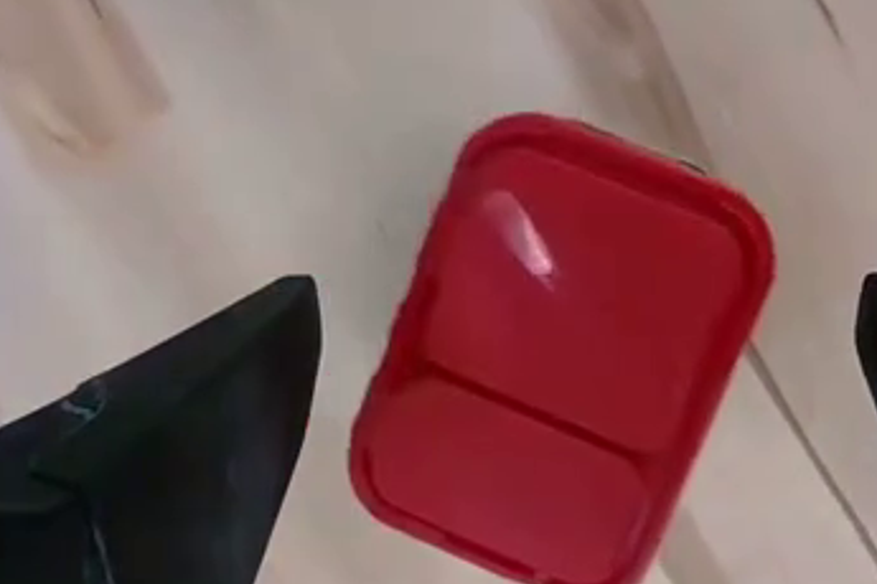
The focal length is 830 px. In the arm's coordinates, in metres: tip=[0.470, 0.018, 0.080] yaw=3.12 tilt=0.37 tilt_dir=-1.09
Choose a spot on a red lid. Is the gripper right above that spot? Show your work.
Red lid: pixel (593, 270)
Going straight down, the gripper lands at: (615, 311)
Offset right in the picture ≈ -0.003 m
Offset up in the picture ≈ 0.006 m
Picture right, in the arm's axes = (cos(yaw), sin(yaw)) = (cos(3.12), sin(3.12)) = (-1.000, 0.022)
Picture up, in the arm's axes = (-sin(yaw), cos(yaw)) = (-0.022, -1.000)
Move = offset right * picture right + offset up * picture up = -0.003 * (-1.000, 0.022) + 0.006 * (-0.022, -1.000) = (0.003, -0.006) m
Target = tip + move = (0.470, 0.018) + (0.003, -0.006) = (0.473, 0.012) m
Distance to move = sqrt(0.003^2 + (-0.006)^2) = 0.007 m
Lined up (within 0.02 m)? 0.007 < 0.02, so yes
